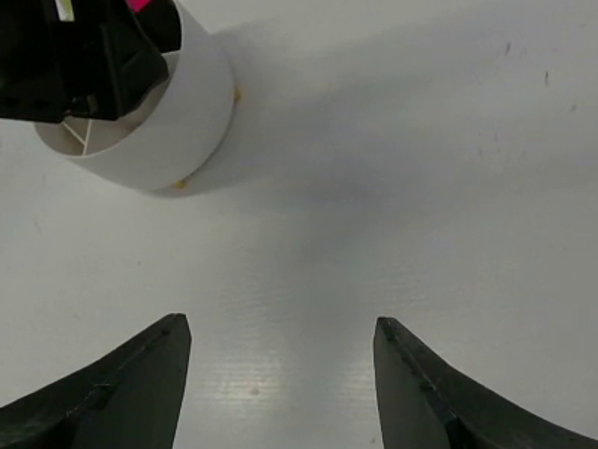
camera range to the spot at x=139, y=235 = 50 centimeters
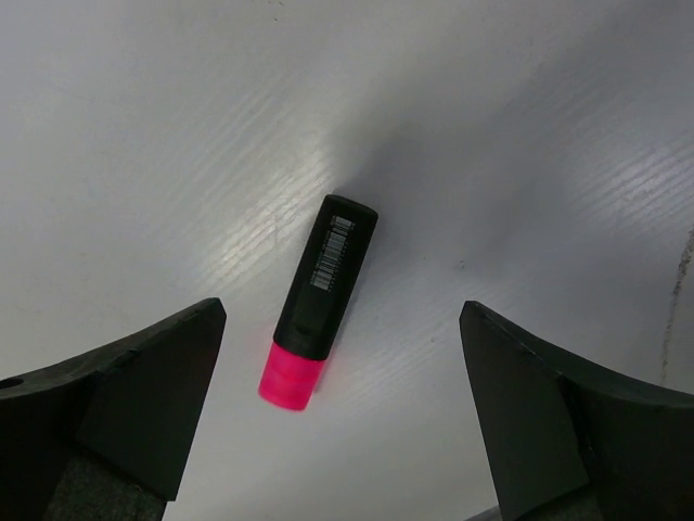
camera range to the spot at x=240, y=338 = 21 centimeters
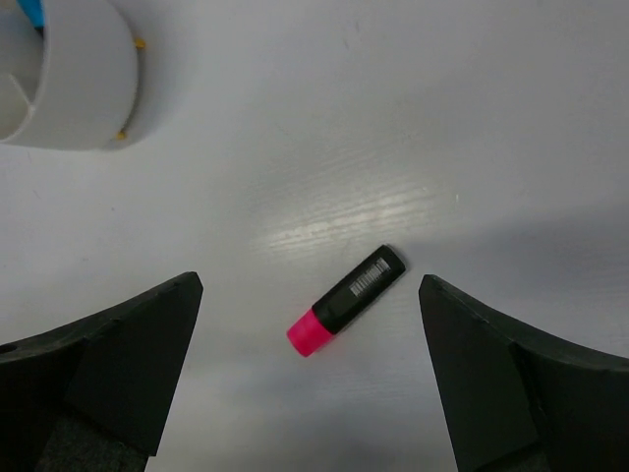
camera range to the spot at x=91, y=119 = 33 centimeters
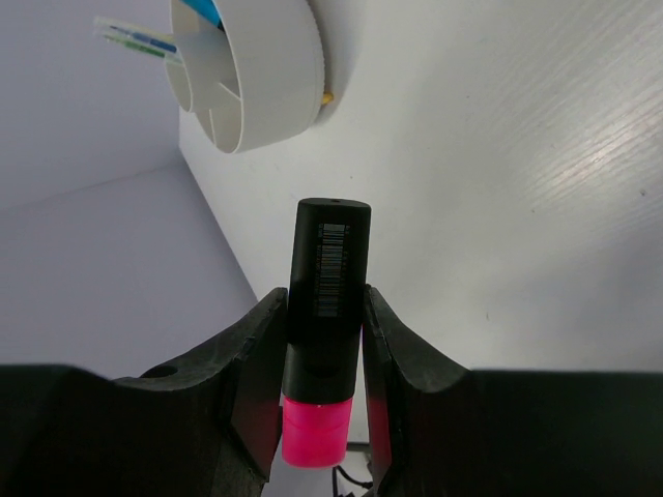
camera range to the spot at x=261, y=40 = 30 centimeters
